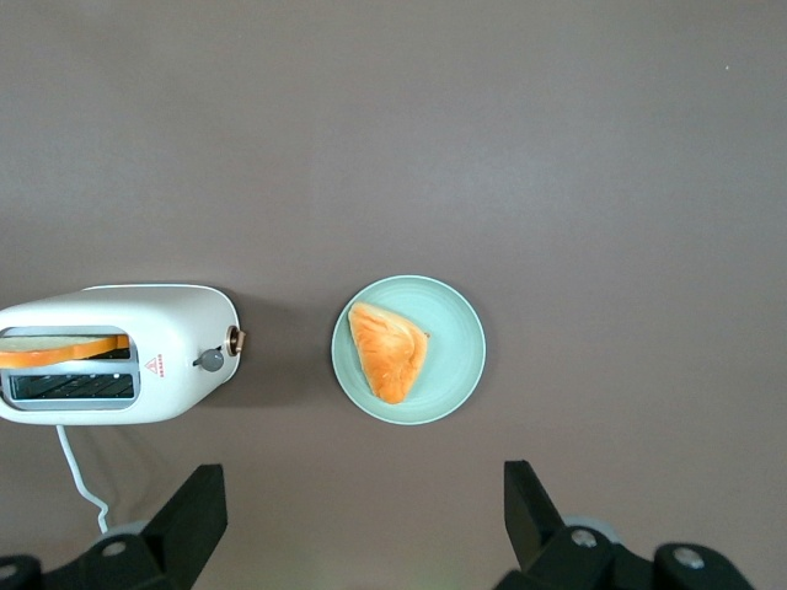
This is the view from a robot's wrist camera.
how far forward must the claw go to be level with the toaster located at (174, 357) Answer: About 12 inches.
In order to align with the toaster located at (174, 357), should the arm translate left or right? Answer: Left.
